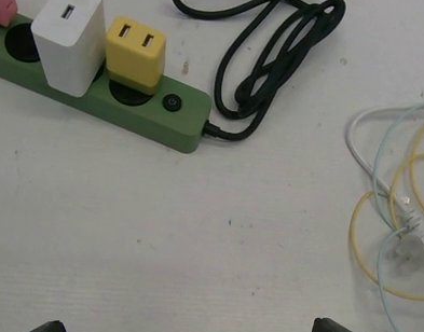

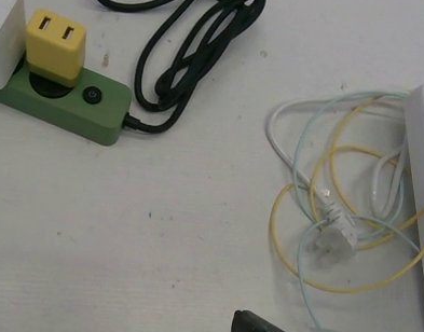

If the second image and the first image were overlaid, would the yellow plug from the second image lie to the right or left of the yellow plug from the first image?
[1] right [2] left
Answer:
2
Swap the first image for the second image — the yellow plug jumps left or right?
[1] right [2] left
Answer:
2
